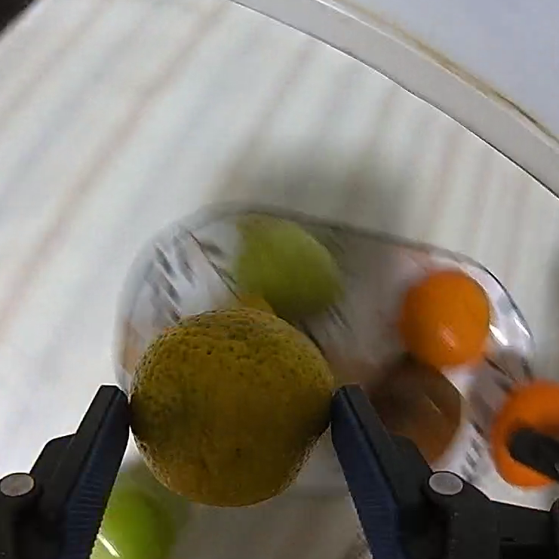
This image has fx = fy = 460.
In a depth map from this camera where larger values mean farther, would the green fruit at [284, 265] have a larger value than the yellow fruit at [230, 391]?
Yes
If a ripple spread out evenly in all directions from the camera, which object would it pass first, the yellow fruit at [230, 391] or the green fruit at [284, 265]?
The yellow fruit
